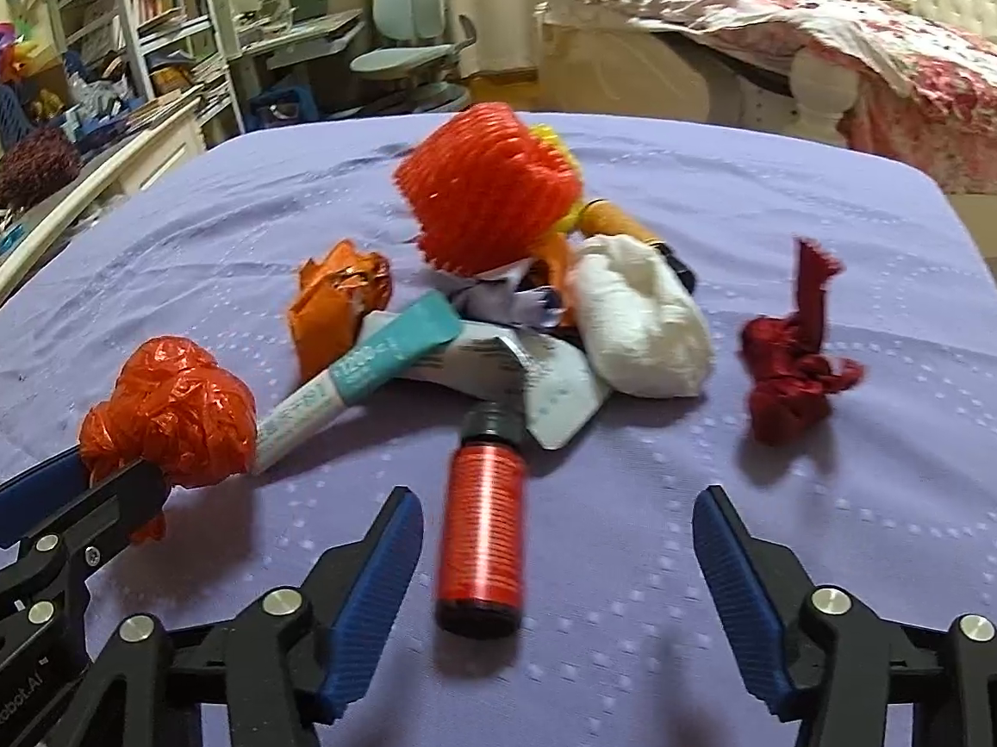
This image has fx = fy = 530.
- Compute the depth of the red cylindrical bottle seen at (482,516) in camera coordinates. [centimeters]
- Roughly 13.8 cm
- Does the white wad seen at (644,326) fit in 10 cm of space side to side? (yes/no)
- Yes
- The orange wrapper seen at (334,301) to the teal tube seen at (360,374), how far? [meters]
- Roughly 0.033 m
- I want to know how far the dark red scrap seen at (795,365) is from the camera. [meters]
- Roughly 0.175 m
